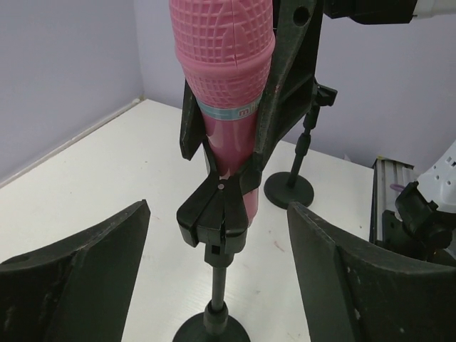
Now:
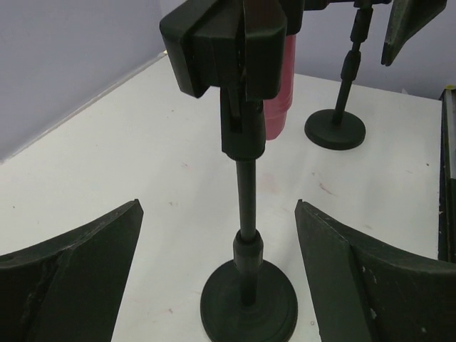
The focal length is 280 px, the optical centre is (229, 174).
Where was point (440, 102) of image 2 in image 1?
[373, 170]
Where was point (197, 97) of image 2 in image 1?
moved
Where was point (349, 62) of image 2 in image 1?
[302, 142]
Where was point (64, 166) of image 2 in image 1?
[37, 214]
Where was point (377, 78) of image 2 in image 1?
[325, 143]
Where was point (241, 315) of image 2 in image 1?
out of view
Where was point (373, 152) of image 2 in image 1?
[319, 213]
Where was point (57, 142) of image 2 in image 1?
[29, 187]
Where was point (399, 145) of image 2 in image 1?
[340, 208]
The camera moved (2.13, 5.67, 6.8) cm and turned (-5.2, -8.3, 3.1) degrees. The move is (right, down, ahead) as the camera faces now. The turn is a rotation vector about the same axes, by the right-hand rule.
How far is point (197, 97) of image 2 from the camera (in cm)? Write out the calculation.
Same point in image 1: it moved, so can't triangulate
Depth ≈ 10.2 cm
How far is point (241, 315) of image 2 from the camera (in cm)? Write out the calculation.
Same point in image 1: out of view, so can't triangulate
Depth ≈ 30.2 cm
